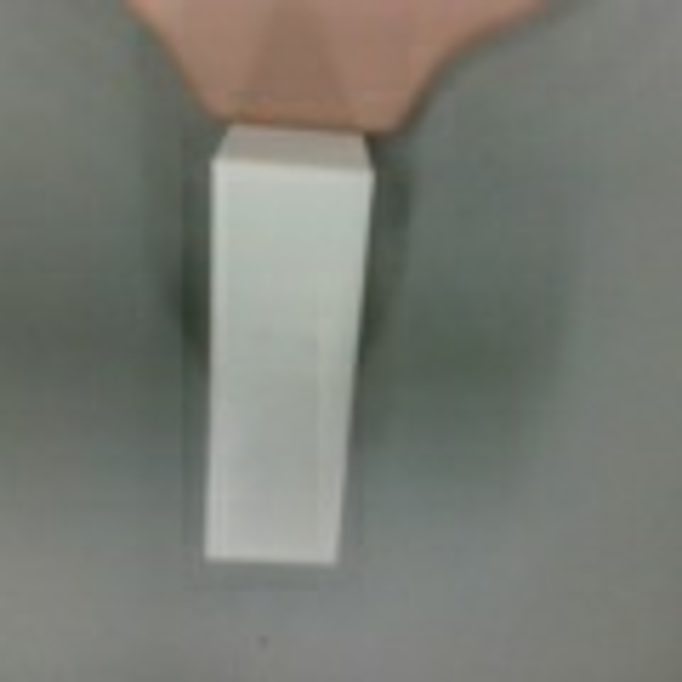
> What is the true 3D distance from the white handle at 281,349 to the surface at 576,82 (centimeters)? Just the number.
7.0
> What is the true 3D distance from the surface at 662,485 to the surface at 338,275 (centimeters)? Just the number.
9.5
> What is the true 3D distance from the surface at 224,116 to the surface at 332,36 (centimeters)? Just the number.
1.9
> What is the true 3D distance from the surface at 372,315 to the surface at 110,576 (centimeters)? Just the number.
7.5
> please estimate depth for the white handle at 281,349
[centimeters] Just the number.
11.2
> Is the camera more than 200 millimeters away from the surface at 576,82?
No
